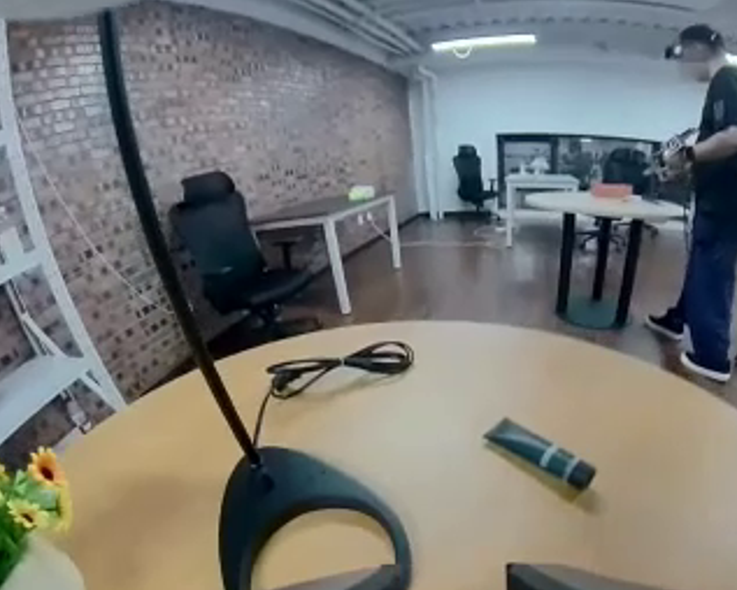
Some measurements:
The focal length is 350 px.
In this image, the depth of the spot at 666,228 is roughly 4.52 m.
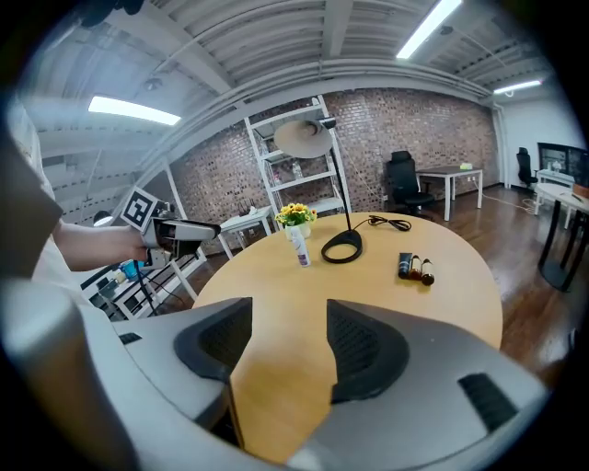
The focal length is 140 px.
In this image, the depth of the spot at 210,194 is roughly 2.57 m.
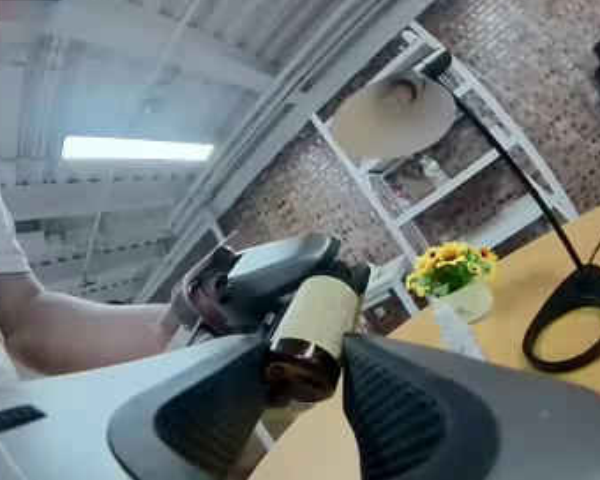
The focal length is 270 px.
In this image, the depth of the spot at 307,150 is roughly 2.75 m.
